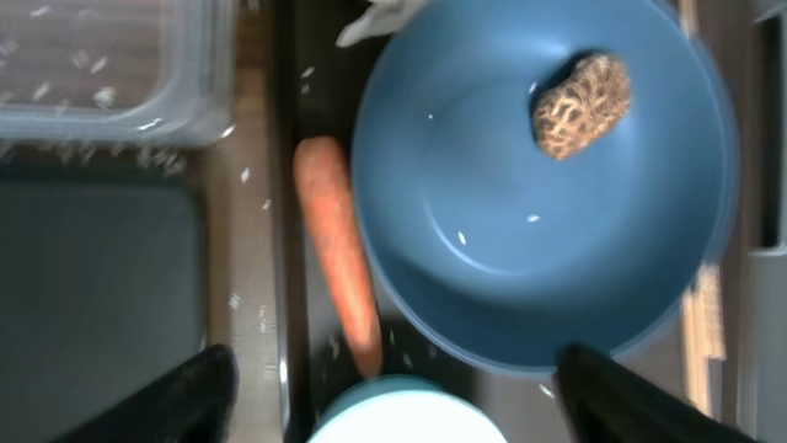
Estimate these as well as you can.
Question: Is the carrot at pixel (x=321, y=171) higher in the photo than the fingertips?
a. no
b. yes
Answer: b

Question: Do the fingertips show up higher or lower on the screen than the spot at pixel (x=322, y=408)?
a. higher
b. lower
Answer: a

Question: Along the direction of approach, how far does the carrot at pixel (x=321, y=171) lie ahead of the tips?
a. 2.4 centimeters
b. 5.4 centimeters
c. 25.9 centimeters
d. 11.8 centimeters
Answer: d

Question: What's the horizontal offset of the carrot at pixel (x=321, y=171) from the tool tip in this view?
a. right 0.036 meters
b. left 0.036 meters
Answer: b

